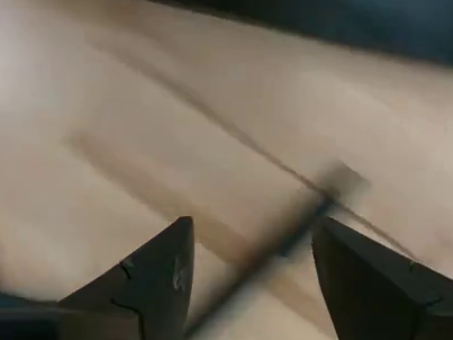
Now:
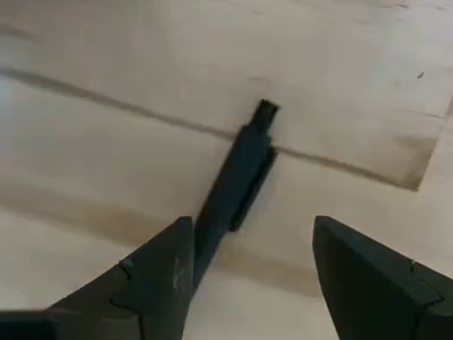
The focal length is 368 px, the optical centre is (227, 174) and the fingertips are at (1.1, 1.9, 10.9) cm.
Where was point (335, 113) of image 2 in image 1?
[394, 195]
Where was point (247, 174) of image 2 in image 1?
[308, 211]
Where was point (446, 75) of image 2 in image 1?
out of view
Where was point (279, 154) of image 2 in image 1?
[340, 209]
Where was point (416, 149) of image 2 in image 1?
[448, 245]
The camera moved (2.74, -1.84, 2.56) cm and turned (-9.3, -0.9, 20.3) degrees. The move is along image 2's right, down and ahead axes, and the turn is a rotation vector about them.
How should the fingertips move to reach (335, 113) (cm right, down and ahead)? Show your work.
Match in image 1: (394, 195)
Lens distortion: small
Corrected for the turn = (394, 195) rotated by (9.3, 0.9, -20.3) degrees = (390, 74)
Parallax in x = 390 − 335 = 55 px
Pixels from centre = 390 − 227 = 163 px
Depth = (focal length × move right − pixels from centre × move ahead) ÷ parallax = (368 × 2.74 − 163 × 2.56) ÷ 55 = (1008.32 − 417.28) ÷ 55 = 591.04 ÷ 55 = 10.7 cm
Right of the camera = (x − centre x) × depth ÷ focal length = (335 − 227) × 10.7 ÷ 368 = 3.1 cm
Down from the camera = (y − centre y) × depth ÷ focal length = (113 − 174) × 10.7 ÷ 368 = -1.8 cm
Offset = (right, down, depth) − fingertips = (3.1, -1.8, 10.7) − (1.1, 1.9, 10.9) = (2.0, -3.7, -0.2) cm
Between the fingers? no
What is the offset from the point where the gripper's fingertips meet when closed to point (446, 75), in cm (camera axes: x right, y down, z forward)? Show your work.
Match in image 1: out of view, so can't triangulate
Depth by eye ≈ 10.5 cm
Right of the camera = (x − centre x) × depth ÷ focal length = (446 − 227) × 10.5 ÷ 368 = 6.2 cm
Down from the camera = (y − centre y) × depth ÷ focal length = (75 − 174) × 10.5 ÷ 368 = -2.8 cm
Offset = (right, down, depth) − fingertips = (6.2, -2.8, 10.5) − (1.1, 1.9, 10.9) = (5.1, -4.7, -0.4) cm
Between the fingers? no
